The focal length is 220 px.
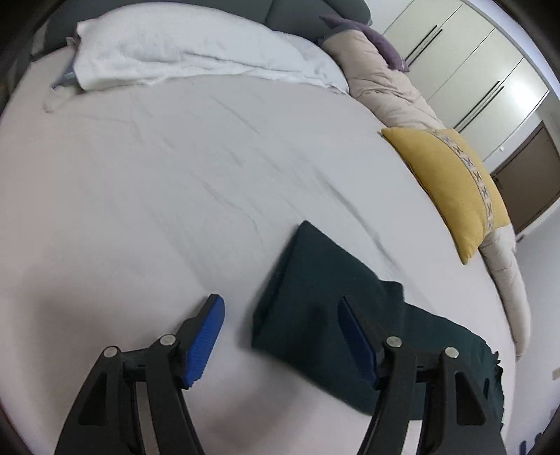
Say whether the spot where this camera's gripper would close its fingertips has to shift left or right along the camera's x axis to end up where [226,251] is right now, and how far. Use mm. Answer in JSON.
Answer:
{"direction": "left", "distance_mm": 34}

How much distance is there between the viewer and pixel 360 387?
115 mm

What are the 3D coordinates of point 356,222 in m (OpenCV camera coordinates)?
(0.080, -0.021, 0.219)

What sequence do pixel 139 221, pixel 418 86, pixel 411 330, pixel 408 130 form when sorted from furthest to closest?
1. pixel 418 86
2. pixel 408 130
3. pixel 411 330
4. pixel 139 221

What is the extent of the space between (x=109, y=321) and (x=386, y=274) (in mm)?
231

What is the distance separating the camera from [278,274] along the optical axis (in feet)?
0.471

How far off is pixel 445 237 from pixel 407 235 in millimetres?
203

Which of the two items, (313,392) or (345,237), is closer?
(313,392)

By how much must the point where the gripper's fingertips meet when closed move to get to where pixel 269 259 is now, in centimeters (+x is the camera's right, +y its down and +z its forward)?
(-0.7, -2.2, 1.6)

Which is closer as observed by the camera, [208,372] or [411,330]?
[208,372]

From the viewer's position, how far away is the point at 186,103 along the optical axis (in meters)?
0.215

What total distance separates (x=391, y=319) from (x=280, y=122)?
272 mm

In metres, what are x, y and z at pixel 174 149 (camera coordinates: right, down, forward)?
(-0.095, -0.082, 0.164)

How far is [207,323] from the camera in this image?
0.088 meters

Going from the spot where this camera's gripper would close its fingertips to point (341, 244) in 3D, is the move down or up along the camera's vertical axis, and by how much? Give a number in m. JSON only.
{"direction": "up", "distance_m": 0.032}

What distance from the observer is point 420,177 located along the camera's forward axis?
17.90 inches

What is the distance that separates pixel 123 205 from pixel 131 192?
0.013 metres

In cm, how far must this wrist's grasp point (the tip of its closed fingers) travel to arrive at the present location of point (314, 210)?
9.4

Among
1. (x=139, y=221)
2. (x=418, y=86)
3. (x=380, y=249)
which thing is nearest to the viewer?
(x=139, y=221)

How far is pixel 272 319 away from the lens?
0.118 m

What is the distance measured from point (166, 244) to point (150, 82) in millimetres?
291

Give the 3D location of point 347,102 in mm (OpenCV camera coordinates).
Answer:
(209, -431, 545)

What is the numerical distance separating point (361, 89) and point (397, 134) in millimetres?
316

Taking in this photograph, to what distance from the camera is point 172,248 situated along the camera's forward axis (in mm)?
121

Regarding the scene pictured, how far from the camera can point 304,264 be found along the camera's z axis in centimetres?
14.8

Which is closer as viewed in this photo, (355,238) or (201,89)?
(355,238)

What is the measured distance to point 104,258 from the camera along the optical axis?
0.096 metres
